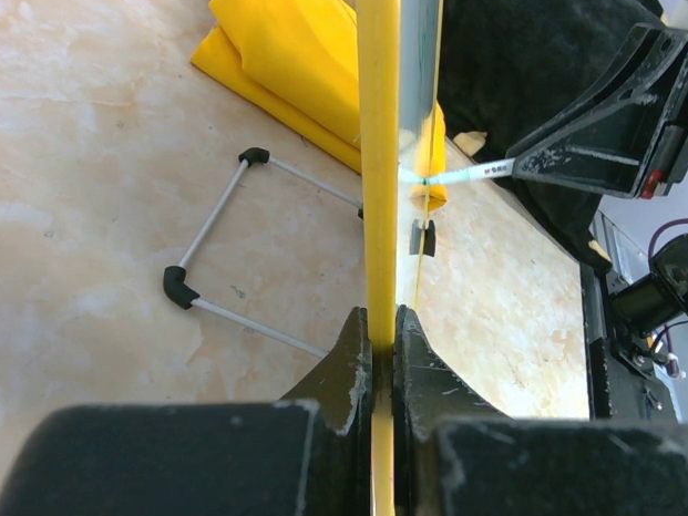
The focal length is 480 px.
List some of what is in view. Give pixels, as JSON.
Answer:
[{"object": "marker", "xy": [461, 172]}]

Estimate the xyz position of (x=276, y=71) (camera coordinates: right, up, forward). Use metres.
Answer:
(-0.054, 0.151, 0.391)

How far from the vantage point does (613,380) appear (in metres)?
0.477

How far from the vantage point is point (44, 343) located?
218mm

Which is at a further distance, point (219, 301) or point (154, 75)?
point (154, 75)

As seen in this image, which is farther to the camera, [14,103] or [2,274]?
[14,103]

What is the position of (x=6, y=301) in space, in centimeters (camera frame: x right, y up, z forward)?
(-14.7, -1.9, 22.0)

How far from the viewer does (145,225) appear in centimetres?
28.3

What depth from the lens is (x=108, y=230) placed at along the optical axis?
268mm

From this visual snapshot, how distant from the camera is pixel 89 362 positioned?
22.3 centimetres

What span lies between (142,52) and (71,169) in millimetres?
143

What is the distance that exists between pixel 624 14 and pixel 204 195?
57.3cm

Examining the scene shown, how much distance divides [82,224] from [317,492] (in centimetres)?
26.4

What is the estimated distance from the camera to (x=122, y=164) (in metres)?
0.300

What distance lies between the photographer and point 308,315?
12.17 inches

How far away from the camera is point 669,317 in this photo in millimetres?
543

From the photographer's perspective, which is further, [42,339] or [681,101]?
[681,101]

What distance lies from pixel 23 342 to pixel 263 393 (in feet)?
0.360
